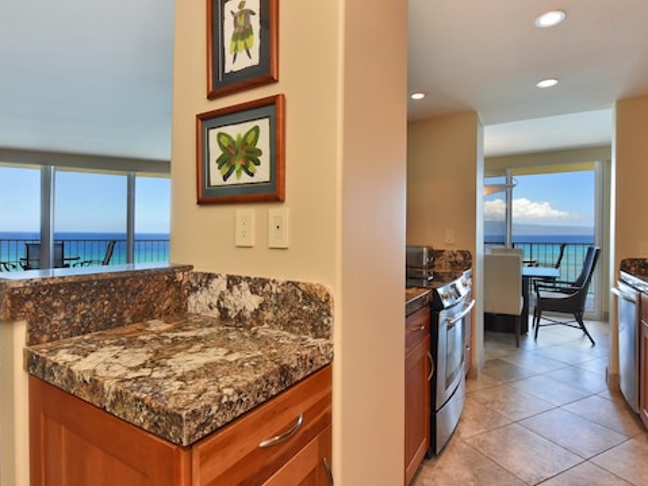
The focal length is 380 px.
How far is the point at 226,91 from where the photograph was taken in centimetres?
126

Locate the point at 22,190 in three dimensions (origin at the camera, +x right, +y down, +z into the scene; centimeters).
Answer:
(-476, -85, 630)

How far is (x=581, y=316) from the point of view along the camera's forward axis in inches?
158

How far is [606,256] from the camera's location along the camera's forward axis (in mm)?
4994

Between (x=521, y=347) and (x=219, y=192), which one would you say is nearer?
(x=219, y=192)

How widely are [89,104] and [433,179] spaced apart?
3.19 meters

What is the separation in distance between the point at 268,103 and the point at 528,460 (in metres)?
2.18

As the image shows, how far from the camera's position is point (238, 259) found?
129cm

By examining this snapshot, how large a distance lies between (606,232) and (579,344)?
5.80 ft

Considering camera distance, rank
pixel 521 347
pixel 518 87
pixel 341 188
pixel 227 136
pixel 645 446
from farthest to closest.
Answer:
pixel 521 347, pixel 518 87, pixel 645 446, pixel 227 136, pixel 341 188

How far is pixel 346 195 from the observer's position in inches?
42.7

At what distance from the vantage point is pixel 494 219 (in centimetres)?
585

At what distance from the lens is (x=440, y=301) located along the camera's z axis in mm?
1925

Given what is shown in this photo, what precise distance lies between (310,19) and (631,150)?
276cm

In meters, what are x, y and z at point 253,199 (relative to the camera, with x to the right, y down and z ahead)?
(-0.22, -0.14, 1.23)

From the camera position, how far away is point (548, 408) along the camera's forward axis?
2570mm

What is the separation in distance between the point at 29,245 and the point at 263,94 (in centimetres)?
669

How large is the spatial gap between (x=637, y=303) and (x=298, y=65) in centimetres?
236

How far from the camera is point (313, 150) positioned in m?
1.10

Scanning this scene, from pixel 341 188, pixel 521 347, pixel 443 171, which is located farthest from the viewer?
pixel 521 347

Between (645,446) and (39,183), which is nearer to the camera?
(645,446)

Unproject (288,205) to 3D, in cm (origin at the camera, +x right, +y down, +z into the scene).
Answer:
(-10, -12, 115)

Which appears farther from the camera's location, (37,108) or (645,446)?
(37,108)
